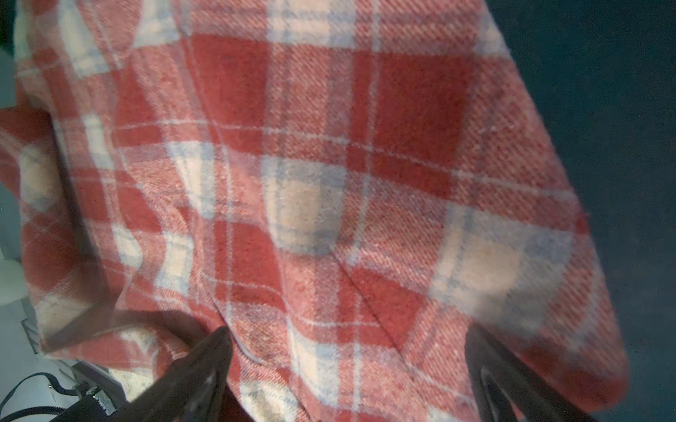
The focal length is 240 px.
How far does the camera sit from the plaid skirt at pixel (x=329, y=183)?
It's roughly 4.1 inches from the lens.
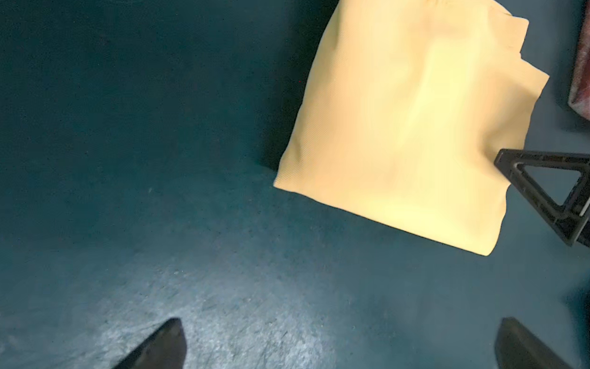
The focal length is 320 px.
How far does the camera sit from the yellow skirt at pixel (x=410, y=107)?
It's roughly 7.8 inches from the lens.
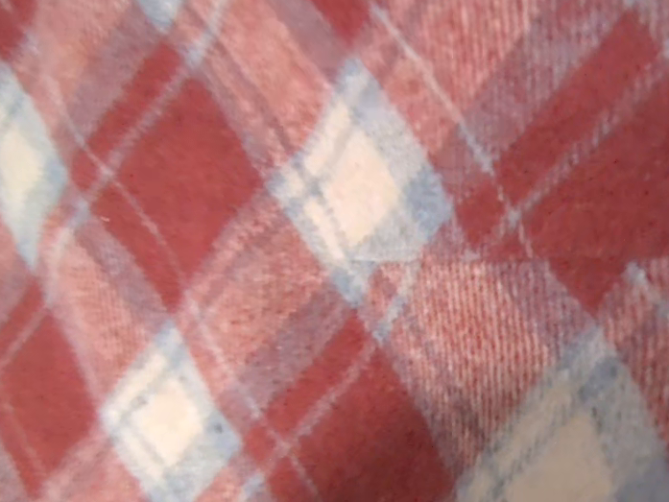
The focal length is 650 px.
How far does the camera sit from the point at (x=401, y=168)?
It's roughly 5.9 inches from the lens.
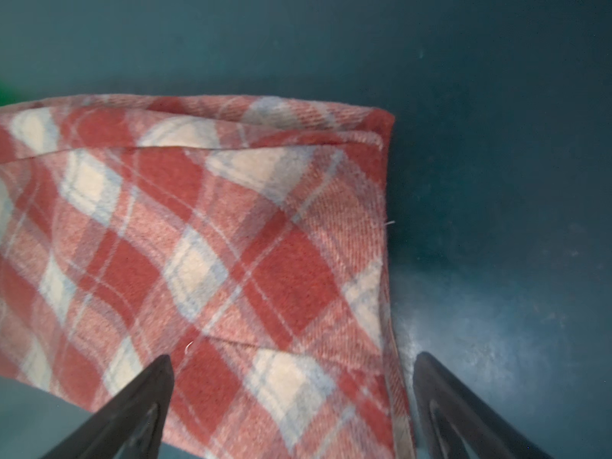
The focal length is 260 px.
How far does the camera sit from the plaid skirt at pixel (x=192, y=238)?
It's roughly 6.0 inches from the lens.
